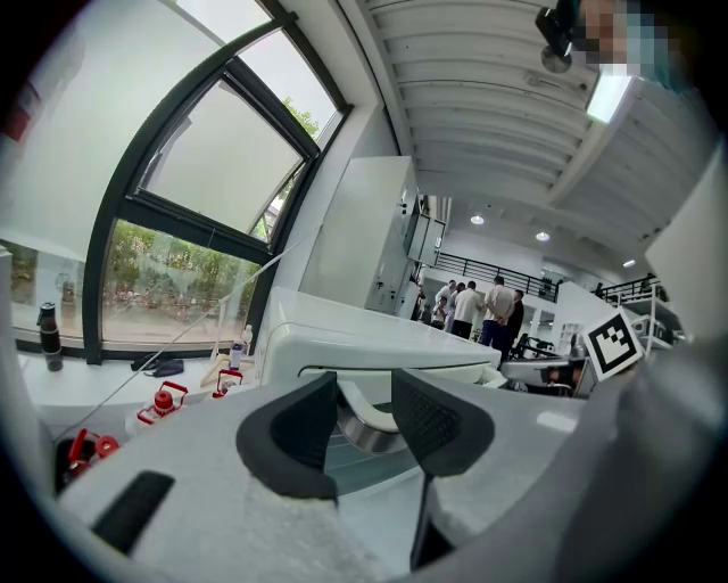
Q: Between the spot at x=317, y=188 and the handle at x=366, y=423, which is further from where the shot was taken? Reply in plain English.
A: Of the handle at x=366, y=423 and the spot at x=317, y=188, the more distant from the viewpoint is the spot at x=317, y=188.
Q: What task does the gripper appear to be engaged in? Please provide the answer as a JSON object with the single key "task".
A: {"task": "gripping or pulling the handle of a white appliance or drawer"}
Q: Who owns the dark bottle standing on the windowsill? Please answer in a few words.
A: The photo cannot tell.
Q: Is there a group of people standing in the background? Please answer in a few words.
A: Yes, there is.
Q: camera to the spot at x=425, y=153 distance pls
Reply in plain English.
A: The spot at x=425, y=153 is at a depth of 69.8 in.
